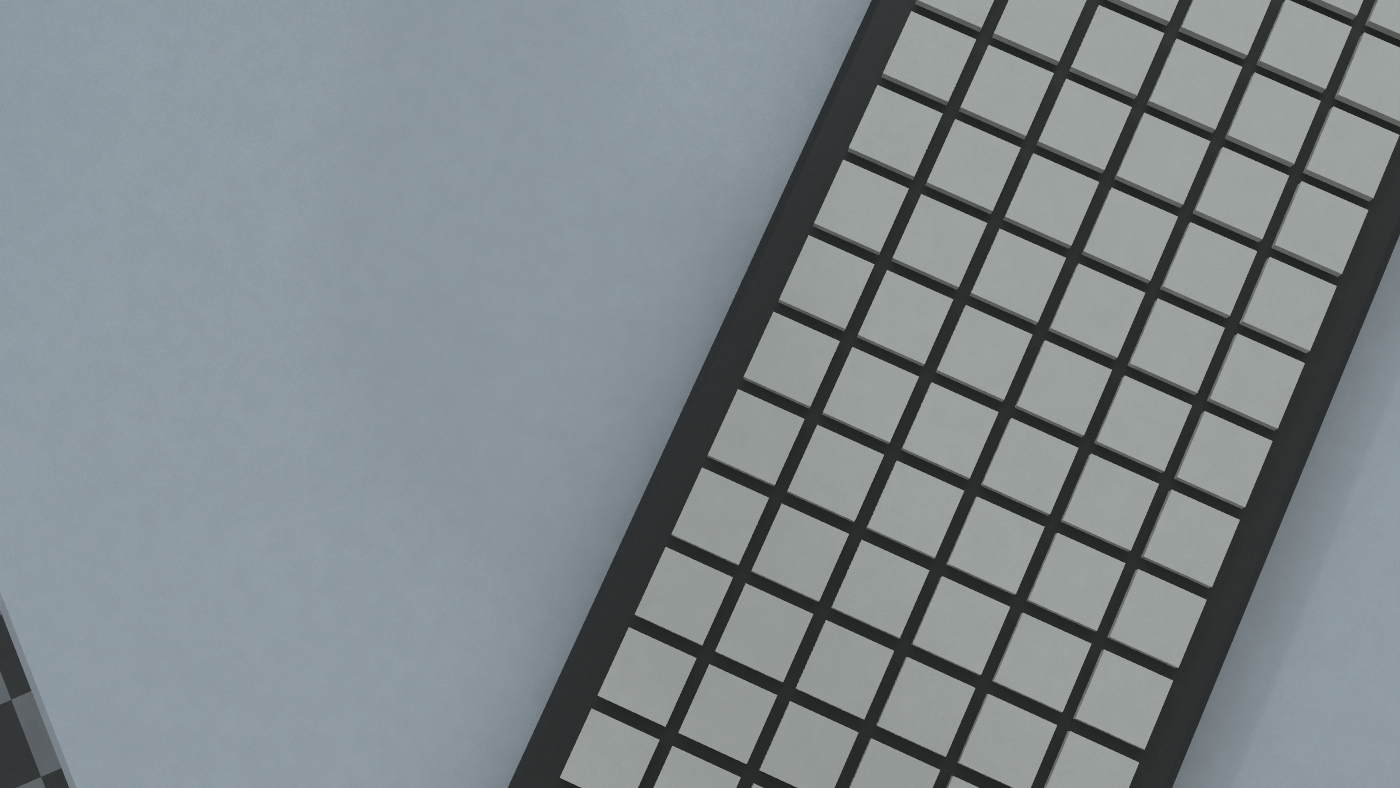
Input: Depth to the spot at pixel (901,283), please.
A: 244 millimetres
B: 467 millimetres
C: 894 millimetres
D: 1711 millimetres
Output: B
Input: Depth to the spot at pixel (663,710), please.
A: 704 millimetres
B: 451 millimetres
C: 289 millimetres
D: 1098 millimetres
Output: B
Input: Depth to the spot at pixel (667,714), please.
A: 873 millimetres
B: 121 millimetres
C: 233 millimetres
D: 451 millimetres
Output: D
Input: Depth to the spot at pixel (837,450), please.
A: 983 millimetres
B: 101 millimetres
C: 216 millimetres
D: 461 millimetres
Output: D
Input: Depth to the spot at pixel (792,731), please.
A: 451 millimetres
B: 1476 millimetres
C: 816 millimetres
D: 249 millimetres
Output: A
